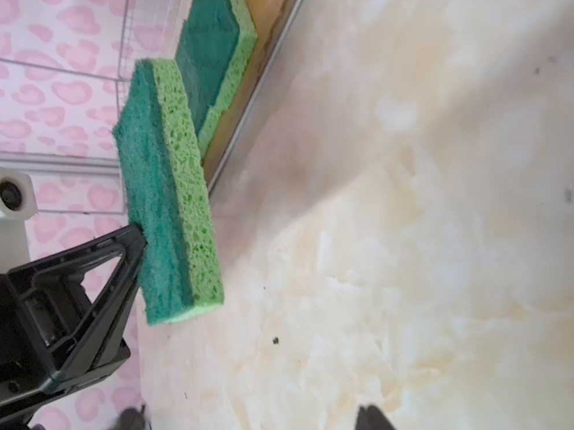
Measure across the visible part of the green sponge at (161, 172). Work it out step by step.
Actual span ≈ 11.7 cm
Edges: (142, 60), (187, 318)
Span in the image = √((187 − 142)² + (318 − 60)²) = 262 px
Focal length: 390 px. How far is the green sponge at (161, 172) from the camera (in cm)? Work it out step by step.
Distance = focal length × actual span / span in the image = 390 × 11.7 / 262 = 17.4 cm
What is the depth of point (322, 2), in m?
0.239
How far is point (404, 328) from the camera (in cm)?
17.9
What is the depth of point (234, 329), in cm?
35.5
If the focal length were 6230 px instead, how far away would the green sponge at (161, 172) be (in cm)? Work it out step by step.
Distance = focal length × actual span / span in the image = 6230 × 11.7 / 262 = 278.2 cm
